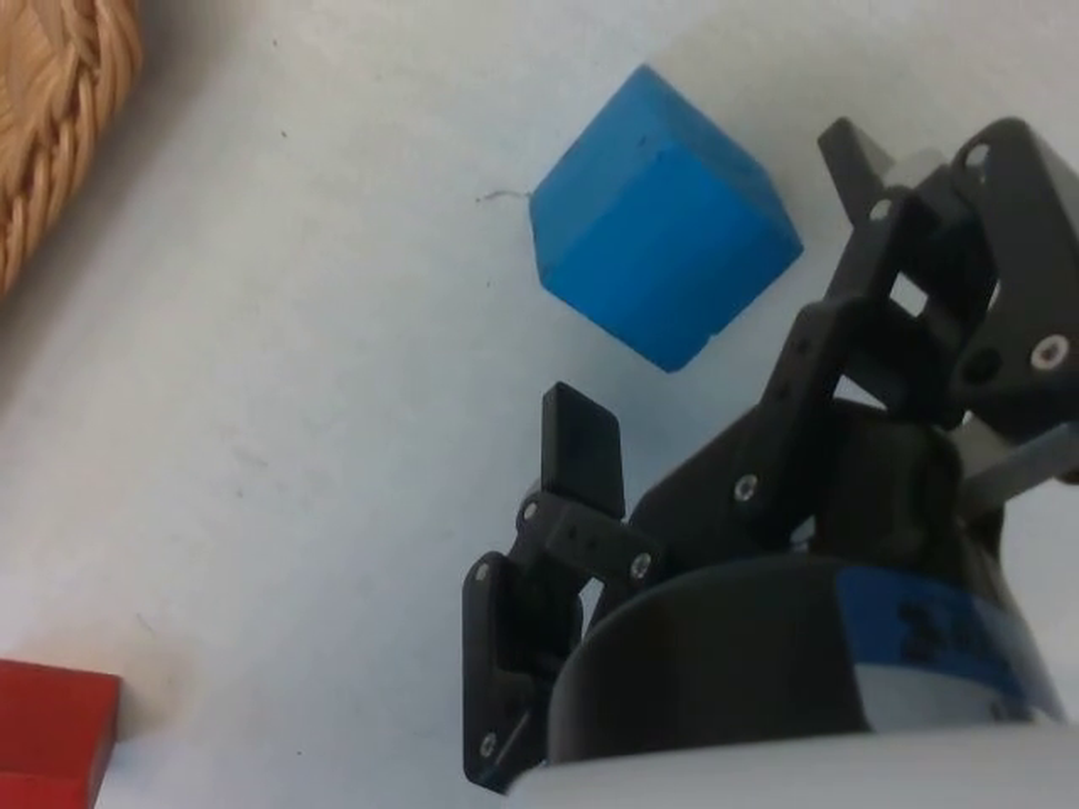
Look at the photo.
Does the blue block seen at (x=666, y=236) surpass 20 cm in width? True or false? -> false
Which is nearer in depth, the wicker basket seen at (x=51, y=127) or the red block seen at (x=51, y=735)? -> wicker basket
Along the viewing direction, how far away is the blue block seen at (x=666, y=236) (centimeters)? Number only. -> 25.3
